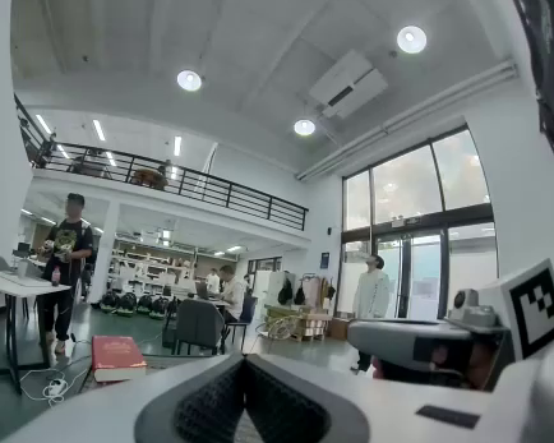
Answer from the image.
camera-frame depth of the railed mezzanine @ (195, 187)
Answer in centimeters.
about 460.6 centimeters
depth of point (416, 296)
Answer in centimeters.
about 328.8 centimeters
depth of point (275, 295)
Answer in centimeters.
about 564.7 centimeters
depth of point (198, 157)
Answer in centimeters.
about 646.3 centimeters
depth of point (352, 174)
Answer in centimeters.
about 564.0 centimeters
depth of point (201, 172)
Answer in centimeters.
about 458.1 centimeters
